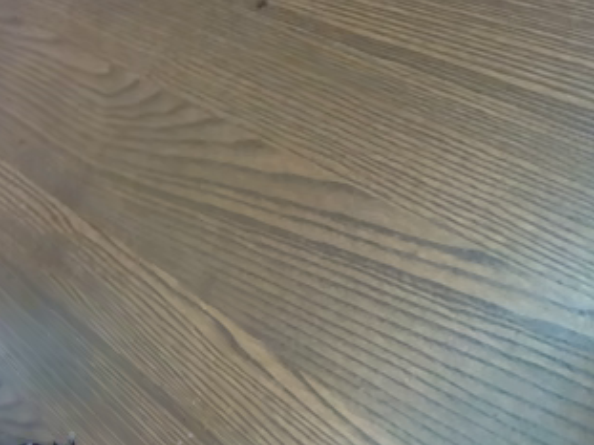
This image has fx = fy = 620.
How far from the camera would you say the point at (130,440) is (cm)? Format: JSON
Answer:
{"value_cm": 46.6}
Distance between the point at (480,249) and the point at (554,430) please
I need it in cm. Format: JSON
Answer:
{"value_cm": 10.5}
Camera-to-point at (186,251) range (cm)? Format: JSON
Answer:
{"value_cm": 46.5}
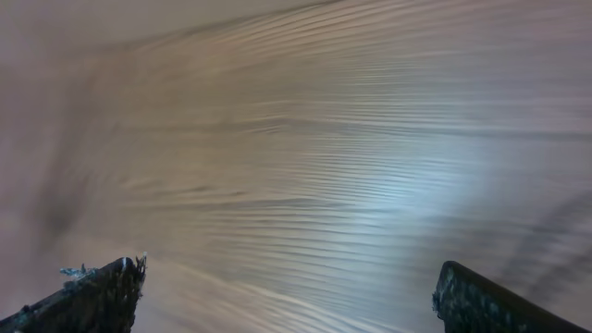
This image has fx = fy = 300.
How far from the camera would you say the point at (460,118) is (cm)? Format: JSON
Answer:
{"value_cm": 30.3}
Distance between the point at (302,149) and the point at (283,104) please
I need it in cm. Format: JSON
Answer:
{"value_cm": 6.9}
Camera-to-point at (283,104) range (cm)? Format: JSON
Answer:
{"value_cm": 40.1}
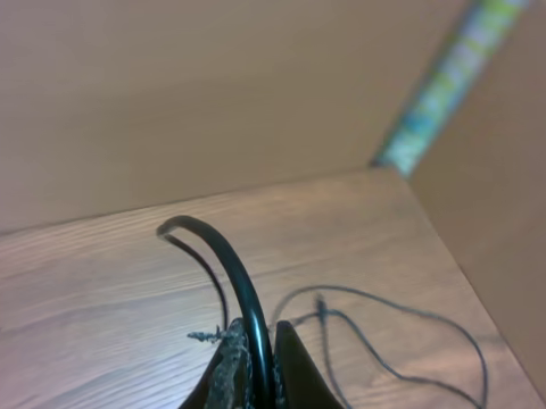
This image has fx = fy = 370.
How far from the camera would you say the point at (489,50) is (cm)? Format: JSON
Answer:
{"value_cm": 57.2}
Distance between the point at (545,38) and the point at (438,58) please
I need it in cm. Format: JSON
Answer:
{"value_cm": 13.9}
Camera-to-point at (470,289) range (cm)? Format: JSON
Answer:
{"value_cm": 66.3}
